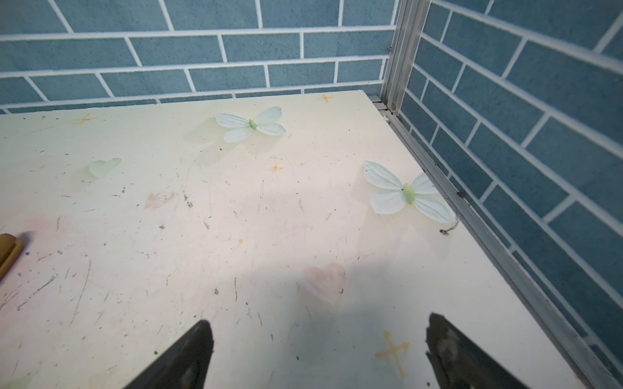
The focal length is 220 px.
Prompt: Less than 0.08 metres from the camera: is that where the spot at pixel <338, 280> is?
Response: No.

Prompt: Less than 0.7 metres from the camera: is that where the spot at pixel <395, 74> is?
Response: Yes.

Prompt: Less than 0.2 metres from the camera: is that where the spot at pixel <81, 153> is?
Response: No.

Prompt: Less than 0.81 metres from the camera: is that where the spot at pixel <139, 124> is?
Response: Yes.

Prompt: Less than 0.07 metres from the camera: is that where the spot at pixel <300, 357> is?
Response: No.

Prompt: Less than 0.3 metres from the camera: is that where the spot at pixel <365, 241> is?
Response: Yes.

